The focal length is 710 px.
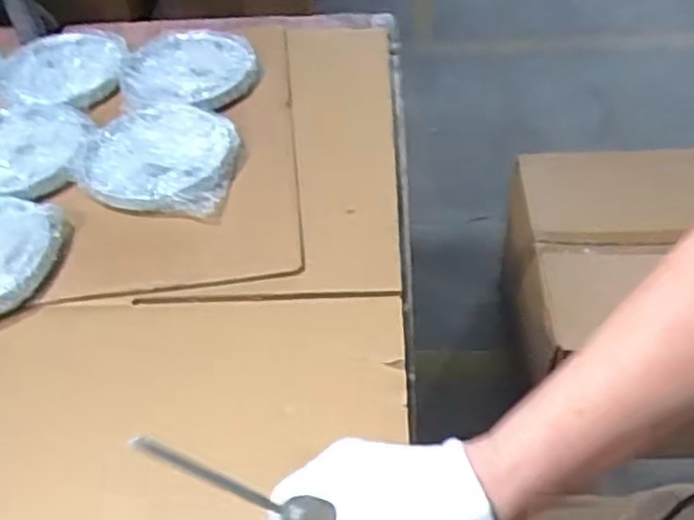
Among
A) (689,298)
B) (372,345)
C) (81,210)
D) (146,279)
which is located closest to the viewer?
(689,298)

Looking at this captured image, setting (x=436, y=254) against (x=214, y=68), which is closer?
(x=214, y=68)

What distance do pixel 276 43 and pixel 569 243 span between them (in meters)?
0.610

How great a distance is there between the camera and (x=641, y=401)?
336 millimetres

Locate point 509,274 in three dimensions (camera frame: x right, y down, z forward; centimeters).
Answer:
(32.8, 3.0, 143.6)

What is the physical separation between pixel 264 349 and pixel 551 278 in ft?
2.395

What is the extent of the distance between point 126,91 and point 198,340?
0.367 m

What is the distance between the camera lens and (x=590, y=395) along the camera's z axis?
1.101ft

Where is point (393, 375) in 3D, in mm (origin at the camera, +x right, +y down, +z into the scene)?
(33, 84, 515)

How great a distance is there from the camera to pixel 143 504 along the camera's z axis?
1.494 ft

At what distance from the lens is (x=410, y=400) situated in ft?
1.671

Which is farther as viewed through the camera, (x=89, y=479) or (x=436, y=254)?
(x=436, y=254)

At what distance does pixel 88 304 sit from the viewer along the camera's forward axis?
581 mm

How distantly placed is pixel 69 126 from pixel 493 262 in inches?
42.49

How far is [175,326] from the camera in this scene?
561mm

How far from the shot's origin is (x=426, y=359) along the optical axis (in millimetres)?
1432

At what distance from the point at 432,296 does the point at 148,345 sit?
1025mm

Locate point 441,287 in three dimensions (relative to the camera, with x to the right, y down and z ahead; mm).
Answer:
(204, 58, 1532)

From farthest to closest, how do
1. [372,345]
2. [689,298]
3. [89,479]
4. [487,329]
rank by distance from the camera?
[487,329] → [372,345] → [89,479] → [689,298]

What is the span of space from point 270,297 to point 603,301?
0.717 m

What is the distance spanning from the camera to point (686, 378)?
0.336 metres

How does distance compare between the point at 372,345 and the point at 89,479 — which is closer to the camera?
the point at 89,479

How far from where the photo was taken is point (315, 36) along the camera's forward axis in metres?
0.927
